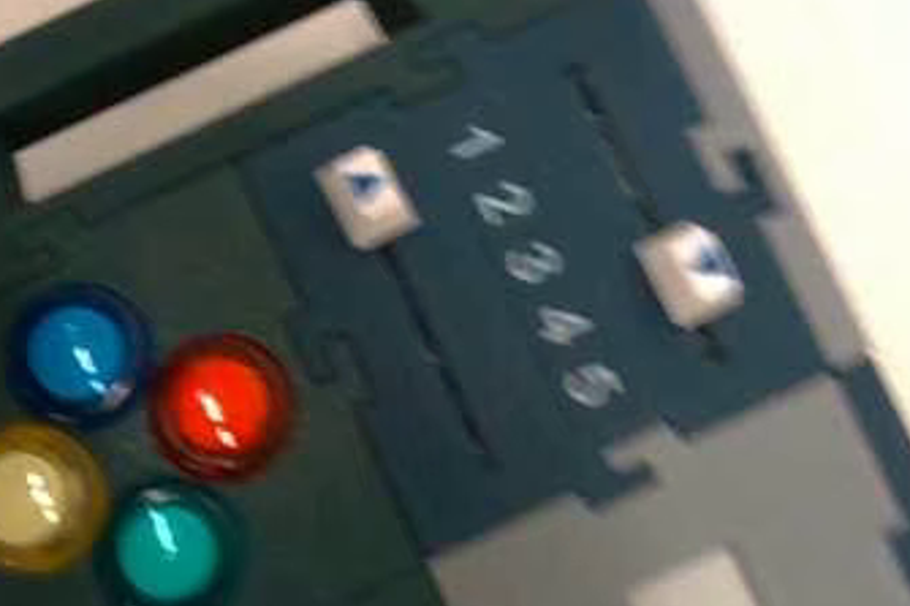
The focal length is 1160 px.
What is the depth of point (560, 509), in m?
0.256
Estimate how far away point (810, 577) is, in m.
0.255
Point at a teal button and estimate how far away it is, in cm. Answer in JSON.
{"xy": [169, 555], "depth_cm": 24.8}
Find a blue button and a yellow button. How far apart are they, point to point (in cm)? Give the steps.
Blue button: pixel (82, 351), depth ≈ 25.0 cm
Yellow button: pixel (28, 501), depth ≈ 24.9 cm
Difference across the image ≈ 3.4 cm
Depth difference = 25.0 − 24.9 = 0.1 cm
Total distance = √(difference across the image² + depth difference²) = √(3.4² + 0.1²) = 3.4 cm
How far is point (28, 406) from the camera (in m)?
0.256
